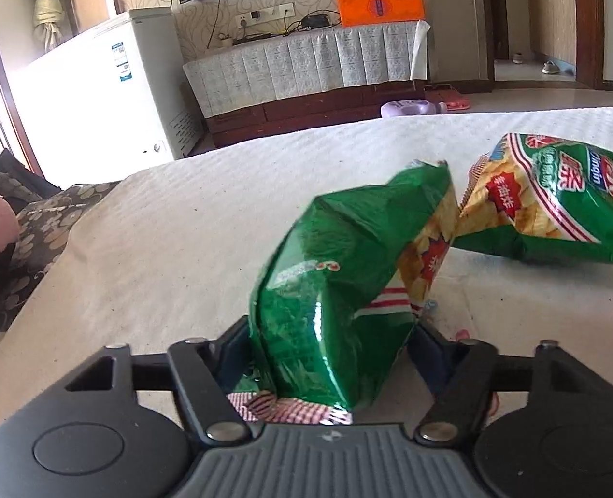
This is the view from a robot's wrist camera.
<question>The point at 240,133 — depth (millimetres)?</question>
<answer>1881 millimetres</answer>
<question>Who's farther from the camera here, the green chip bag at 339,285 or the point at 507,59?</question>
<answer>the point at 507,59</answer>
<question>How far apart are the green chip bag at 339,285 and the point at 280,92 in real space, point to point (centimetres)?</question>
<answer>181.3 centimetres</answer>
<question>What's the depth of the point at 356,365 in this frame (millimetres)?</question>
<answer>94 millimetres</answer>
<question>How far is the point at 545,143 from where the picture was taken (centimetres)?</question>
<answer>18.3 centimetres</answer>
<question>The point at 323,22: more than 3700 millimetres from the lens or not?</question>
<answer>no</answer>
